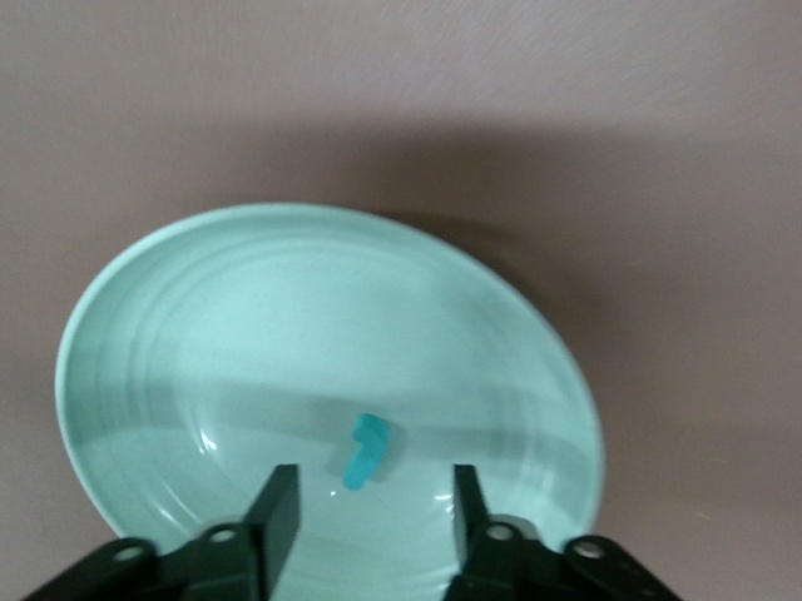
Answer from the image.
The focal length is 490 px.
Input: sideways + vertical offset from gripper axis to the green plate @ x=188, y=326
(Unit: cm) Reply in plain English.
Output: Roughly 7.1 cm to the left and 5.3 cm up.
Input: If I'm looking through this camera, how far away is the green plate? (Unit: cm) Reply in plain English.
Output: Its depth is about 18.2 cm.
